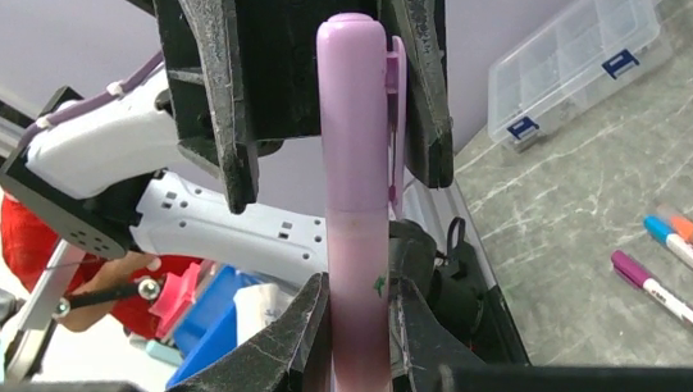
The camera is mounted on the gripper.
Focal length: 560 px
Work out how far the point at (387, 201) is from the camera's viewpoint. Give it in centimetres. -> Close to 12.1 centimetres.
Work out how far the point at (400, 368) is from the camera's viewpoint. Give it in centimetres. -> Close to 8.6 centimetres.
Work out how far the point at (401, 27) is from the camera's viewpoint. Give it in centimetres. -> Close to 13.2 centimetres.
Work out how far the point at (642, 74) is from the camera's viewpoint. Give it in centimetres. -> Close to 52.6 centimetres.
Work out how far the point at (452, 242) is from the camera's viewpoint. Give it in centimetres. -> Close to 62.4 centimetres.
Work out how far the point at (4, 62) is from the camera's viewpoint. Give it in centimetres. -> Close to 73.0 centimetres.
